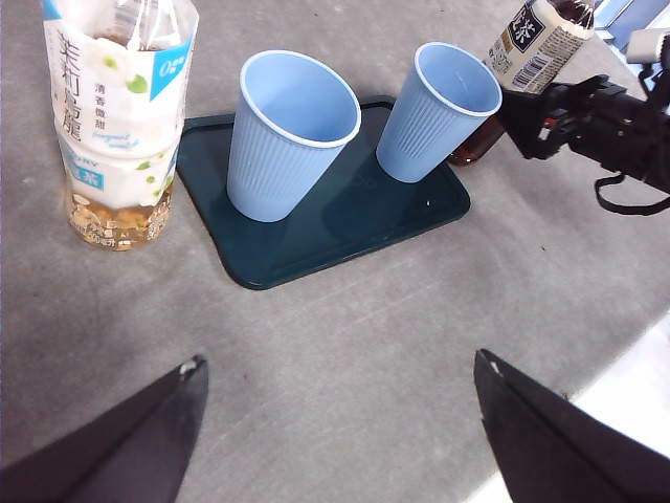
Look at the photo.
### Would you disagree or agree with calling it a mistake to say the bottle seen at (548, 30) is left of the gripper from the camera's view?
agree

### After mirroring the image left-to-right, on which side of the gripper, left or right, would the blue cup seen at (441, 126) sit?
left

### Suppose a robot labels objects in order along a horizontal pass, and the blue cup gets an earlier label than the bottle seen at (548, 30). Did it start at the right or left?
left

